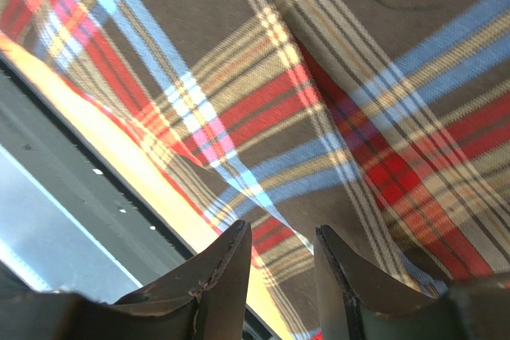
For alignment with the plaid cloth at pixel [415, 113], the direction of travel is right.
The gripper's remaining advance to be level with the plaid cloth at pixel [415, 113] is 3.4 centimeters.
